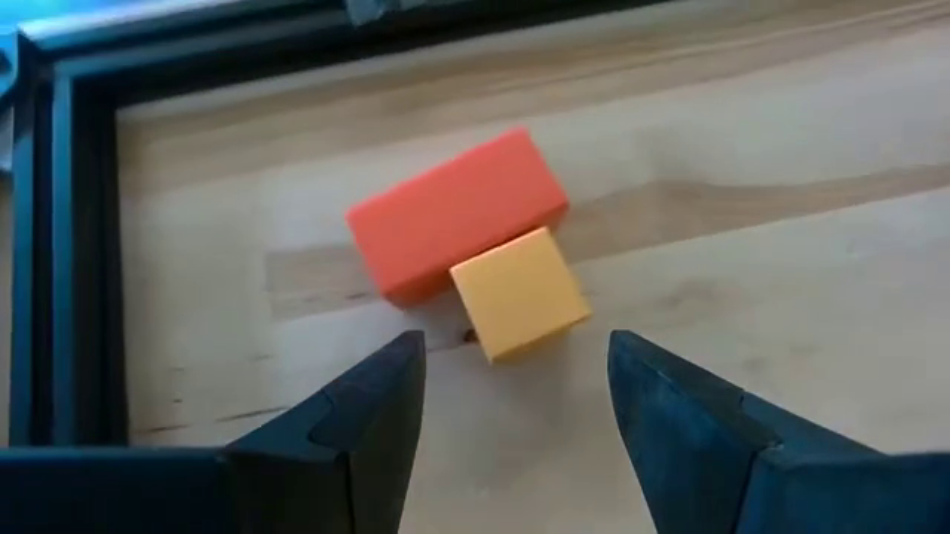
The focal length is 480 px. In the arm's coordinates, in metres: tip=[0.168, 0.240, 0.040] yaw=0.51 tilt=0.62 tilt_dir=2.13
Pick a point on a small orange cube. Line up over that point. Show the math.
Small orange cube: pixel (518, 294)
Where the gripper would land: (515, 369)
Gap right in the picture ≈ 0.000 m
Gap up in the picture ≈ 0.019 m
Picture right, in the arm's axes = (cos(yaw), sin(yaw)) = (cos(0.51), sin(0.51)) = (0.873, 0.488)
Picture up, in the arm's axes = (-sin(yaw), cos(yaw)) = (-0.488, 0.873)
Move = gap right * picture right + gap up * picture up = 0.000 * (0.873, 0.488) + 0.019 * (-0.488, 0.873) = (-0.009, 0.017) m
New position = tip + move = (0.168, 0.240) + (-0.009, 0.017) = (0.159, 0.257) m
Distance to move = sqrt((-0.009)^2 + 0.017^2) = 0.019 m
Already lined up (within 0.02 m)? 0.019 < 0.02, so yes
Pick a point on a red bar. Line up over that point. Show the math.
Red bar: pixel (456, 212)
Where the gripper would land: (515, 369)
Gap right in the picture ≈ -0.018 m
Gap up in the picture ≈ 0.043 m
Picture right, in the arm's axes = (cos(yaw), sin(yaw)) = (cos(0.51), sin(0.51)) = (0.873, 0.488)
Picture up, in the arm's axes = (-sin(yaw), cos(yaw)) = (-0.488, 0.873)
Move = gap right * picture right + gap up * picture up = -0.018 * (0.873, 0.488) + 0.043 * (-0.488, 0.873) = (-0.037, 0.029) m
New position = tip + move = (0.168, 0.240) + (-0.037, 0.029) = (0.131, 0.269) m
Distance to move = sqrt((-0.037)^2 + 0.029^2) = 0.047 m
Already lined up (within 0.02 m)? 0.047 >= 0.02, so no
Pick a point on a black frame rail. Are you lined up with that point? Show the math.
Black frame rail: pixel (61, 254)
Where the gripper would land: (515, 369)
Gap right in the picture ≈ -0.147 m
Gap up in the picture ≈ 0.035 m
Picture right, in the arm's axes = (cos(yaw), sin(yaw)) = (cos(0.51), sin(0.51)) = (0.873, 0.488)
Picture up, in the arm's axes = (-sin(yaw), cos(yaw)) = (-0.488, 0.873)
Move = gap right * picture right + gap up * picture up = -0.147 * (0.873, 0.488) + 0.035 * (-0.488, 0.873) = (-0.145, -0.041) m
New position = tip + move = (0.168, 0.240) + (-0.145, -0.041) = (0.023, 0.199) m
Distance to move = sqrt((-0.145)^2 + (-0.041)^2) = 0.151 m
Lined up (within 0.02 m)? 0.151 >= 0.02, so no
